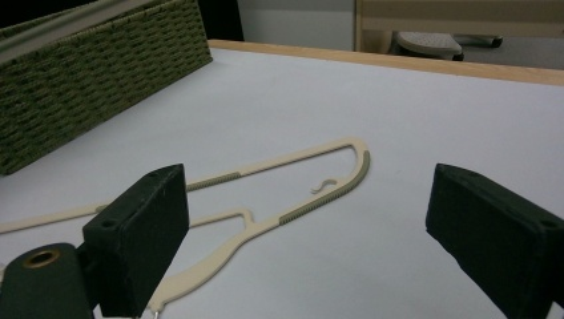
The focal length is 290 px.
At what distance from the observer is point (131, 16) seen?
1.395 ft

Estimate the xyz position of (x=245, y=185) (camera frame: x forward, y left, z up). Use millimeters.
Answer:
(288, 36, -26)

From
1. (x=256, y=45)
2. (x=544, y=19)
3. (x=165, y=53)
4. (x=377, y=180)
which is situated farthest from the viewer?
(x=544, y=19)

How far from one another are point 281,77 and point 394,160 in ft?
0.825

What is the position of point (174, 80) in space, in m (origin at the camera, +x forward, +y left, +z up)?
(0.513, 0.189, 0.141)

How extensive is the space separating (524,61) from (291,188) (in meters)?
1.908

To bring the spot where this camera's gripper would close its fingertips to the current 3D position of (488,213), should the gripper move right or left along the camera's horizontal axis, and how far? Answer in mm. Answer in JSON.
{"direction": "right", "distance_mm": 45}

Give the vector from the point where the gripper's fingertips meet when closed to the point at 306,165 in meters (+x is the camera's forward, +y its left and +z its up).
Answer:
(0.184, -0.017, 0.000)

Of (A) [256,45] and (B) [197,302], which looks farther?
(A) [256,45]

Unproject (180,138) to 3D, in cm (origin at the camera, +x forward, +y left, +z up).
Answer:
(37.1, 13.0, 2.6)

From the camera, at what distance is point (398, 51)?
186.5 centimetres

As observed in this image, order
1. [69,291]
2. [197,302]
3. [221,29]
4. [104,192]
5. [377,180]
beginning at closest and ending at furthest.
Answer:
[69,291]
[197,302]
[377,180]
[104,192]
[221,29]

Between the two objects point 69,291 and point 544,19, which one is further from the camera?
point 544,19

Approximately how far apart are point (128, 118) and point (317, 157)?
0.304m

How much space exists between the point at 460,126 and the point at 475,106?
0.047m

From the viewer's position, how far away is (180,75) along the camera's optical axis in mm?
519

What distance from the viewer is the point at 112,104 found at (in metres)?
0.436

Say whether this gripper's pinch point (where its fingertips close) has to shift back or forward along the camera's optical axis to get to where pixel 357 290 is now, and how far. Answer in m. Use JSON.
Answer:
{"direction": "forward", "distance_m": 0.081}

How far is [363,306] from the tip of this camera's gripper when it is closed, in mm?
122

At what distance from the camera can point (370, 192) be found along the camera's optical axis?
0.257 meters

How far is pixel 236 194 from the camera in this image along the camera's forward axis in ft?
0.915

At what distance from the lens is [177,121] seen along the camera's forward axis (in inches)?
15.99

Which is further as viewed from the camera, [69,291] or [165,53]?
[165,53]

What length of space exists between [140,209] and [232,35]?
1577mm

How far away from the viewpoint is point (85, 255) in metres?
0.064

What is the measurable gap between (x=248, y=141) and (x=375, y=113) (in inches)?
6.22

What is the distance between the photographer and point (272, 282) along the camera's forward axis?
0.206 m
